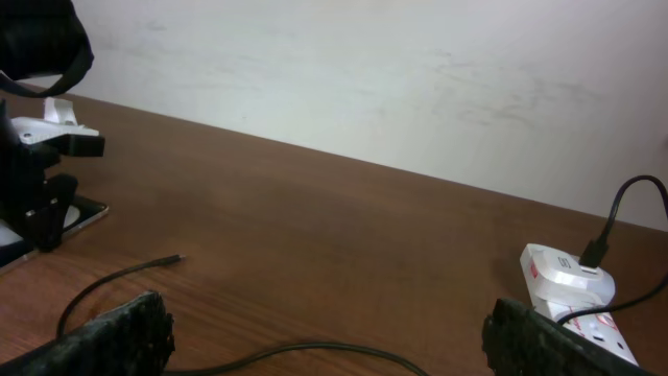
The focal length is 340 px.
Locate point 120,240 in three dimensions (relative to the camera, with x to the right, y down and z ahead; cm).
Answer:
(-22.9, 5.9, 36.5)

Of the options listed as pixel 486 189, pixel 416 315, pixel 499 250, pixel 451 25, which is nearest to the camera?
pixel 416 315

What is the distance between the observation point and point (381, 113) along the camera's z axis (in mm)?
592

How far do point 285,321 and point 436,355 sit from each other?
134 millimetres

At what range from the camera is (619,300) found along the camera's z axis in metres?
0.384

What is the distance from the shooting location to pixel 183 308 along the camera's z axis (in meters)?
0.299

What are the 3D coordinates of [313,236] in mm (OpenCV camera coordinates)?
(-21, 61, 417)

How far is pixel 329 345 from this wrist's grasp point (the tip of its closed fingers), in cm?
21.3

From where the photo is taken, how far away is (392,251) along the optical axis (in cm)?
41.1

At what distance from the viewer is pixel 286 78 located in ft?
2.011

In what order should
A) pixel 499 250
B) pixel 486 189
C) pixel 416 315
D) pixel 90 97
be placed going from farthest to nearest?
pixel 90 97
pixel 486 189
pixel 499 250
pixel 416 315

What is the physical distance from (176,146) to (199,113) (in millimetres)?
129

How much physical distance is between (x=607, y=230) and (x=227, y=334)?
0.369 m

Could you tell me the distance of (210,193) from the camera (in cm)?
47.3

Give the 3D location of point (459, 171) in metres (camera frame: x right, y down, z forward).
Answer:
(0.227, -0.027, 0.596)

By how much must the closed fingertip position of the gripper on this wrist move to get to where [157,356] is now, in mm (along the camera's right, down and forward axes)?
(-47, 11, -4)

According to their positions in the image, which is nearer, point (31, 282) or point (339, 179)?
point (31, 282)

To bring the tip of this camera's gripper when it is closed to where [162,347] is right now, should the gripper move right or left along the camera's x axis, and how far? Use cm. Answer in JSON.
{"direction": "left", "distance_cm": 4.7}

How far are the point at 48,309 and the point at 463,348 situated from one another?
1.170ft

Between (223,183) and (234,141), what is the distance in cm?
16.8

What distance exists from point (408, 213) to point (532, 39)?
309 millimetres

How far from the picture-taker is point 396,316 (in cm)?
32.1

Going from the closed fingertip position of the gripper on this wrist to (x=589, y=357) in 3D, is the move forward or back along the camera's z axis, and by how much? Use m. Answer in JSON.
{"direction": "back", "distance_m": 0.034}

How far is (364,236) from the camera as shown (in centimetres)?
43.0

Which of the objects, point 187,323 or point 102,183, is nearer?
point 187,323

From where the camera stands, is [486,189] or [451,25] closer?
[451,25]

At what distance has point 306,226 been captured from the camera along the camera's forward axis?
17.03 inches
